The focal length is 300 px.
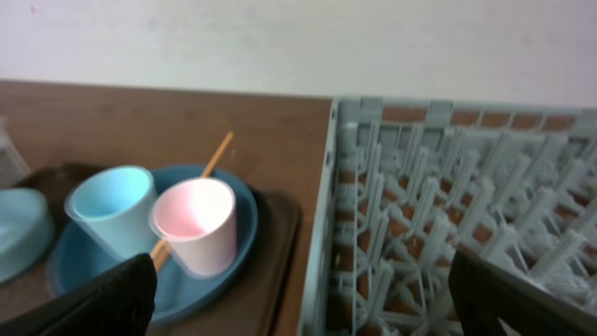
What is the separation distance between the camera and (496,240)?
0.275 meters

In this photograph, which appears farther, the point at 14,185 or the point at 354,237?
the point at 14,185

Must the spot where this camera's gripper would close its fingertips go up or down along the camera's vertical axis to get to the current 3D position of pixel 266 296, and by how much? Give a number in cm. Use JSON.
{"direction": "down", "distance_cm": 9.6}

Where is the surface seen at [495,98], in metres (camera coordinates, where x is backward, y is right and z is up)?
(-0.552, 0.368, 0.125)

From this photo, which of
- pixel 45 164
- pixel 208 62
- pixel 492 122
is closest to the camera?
pixel 492 122

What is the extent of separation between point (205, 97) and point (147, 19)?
180 mm

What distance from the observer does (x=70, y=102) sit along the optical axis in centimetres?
63.7

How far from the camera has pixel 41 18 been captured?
2.048 ft

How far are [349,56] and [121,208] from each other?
44.4cm

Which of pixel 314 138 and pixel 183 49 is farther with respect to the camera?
pixel 183 49

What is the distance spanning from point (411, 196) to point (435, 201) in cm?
3.6

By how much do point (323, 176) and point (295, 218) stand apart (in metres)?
0.098

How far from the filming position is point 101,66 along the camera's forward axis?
2.194 ft

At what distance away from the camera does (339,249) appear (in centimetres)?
33.5

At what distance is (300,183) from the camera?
43.1 cm

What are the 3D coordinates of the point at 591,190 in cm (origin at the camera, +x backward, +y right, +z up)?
(-39.2, 38.7, -3.2)

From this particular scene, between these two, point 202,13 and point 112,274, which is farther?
point 202,13

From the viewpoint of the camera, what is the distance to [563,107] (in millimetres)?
382

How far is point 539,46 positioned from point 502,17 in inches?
3.25

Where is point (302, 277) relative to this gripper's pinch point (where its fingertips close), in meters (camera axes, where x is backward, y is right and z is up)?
(-0.226, 0.008, -0.083)

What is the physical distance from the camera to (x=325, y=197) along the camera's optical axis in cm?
27.5

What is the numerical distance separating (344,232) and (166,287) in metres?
0.199

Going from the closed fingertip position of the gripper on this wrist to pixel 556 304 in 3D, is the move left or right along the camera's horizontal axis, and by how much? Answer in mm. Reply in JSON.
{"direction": "right", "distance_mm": 53}

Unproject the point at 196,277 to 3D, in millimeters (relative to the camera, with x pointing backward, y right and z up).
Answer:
(-318, -105, -117)

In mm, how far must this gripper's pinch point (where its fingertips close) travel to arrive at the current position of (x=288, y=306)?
227

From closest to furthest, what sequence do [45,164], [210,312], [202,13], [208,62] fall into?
[210,312] → [45,164] → [202,13] → [208,62]

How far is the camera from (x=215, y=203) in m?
0.313
